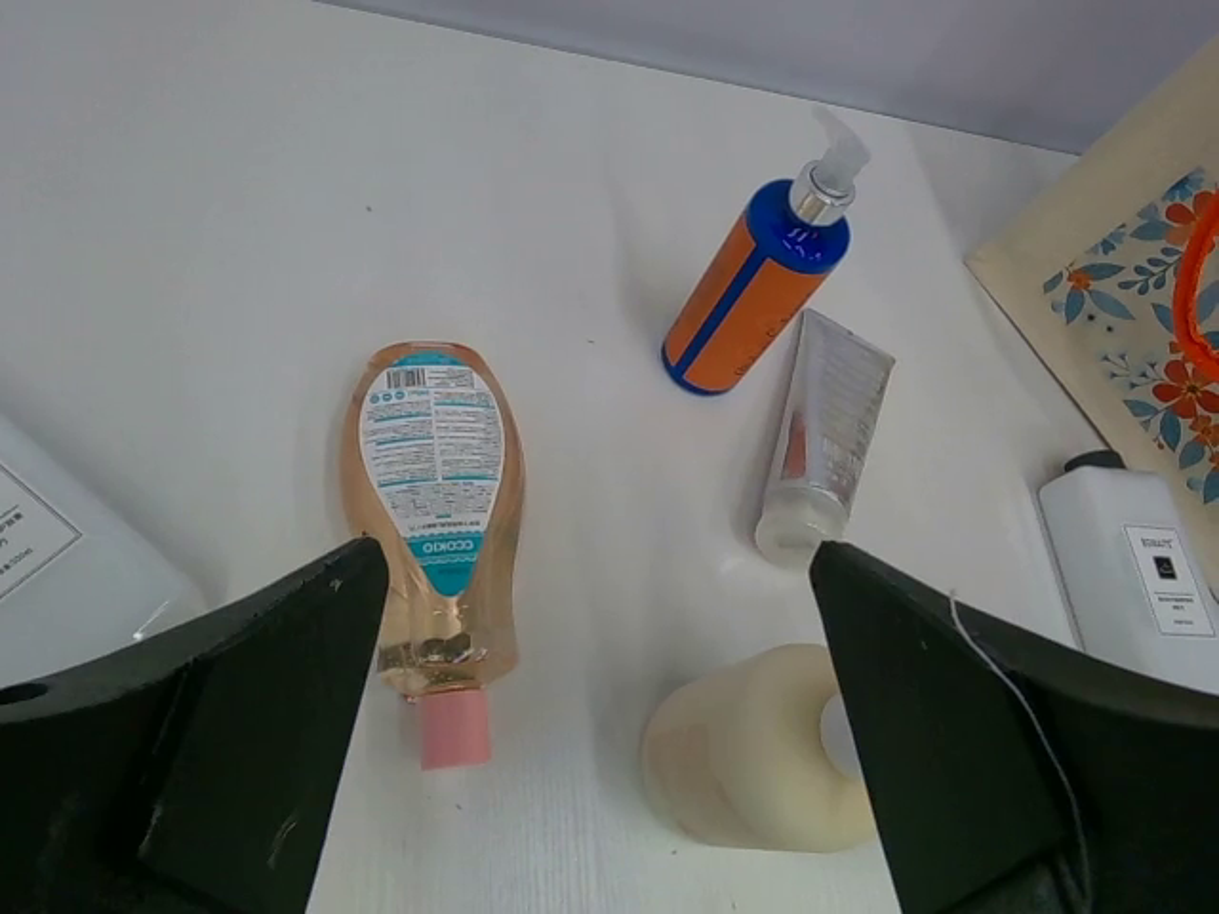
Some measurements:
- the tube near (840, 376) distance to camera: 19 in
- which nearer the white bottle near (1139, 598) vs the red cap near (454, 722): the red cap
- the red cap near (454, 722) / the white bottle near (1139, 598) distance: 16 in
- object width the tube near (840, 376): 2 in
- width across the red cap near (454, 722): 1 in
